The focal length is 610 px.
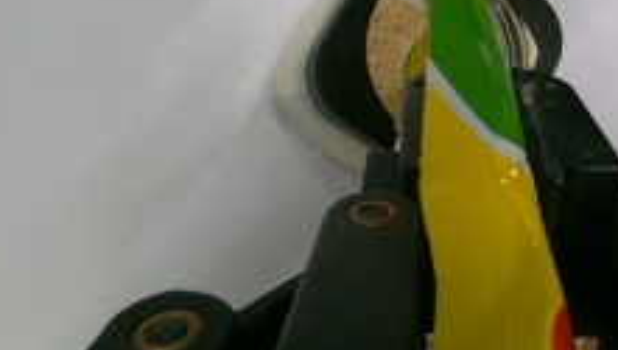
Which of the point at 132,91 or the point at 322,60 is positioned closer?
the point at 322,60

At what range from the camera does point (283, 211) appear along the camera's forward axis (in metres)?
0.261

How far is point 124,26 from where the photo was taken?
0.242 metres

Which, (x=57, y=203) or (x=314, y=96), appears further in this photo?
(x=57, y=203)

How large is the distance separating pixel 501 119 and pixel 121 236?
19.5cm

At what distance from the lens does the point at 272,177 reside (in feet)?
0.849

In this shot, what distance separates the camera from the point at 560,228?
8.0 cm

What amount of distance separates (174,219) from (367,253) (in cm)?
18.8

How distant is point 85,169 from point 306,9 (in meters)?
0.105

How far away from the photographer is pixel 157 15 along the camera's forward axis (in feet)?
0.801

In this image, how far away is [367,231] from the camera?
76 mm

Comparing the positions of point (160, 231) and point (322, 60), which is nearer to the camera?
point (322, 60)

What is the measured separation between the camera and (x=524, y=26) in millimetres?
192

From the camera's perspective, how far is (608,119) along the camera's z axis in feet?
0.983

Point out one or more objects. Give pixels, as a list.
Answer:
- foil (465, 124)

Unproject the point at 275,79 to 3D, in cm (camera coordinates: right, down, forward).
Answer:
(-1.3, -4.0, 25.7)

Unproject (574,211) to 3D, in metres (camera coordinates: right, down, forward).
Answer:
(0.036, 0.005, 0.079)

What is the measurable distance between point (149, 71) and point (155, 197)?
0.158 ft
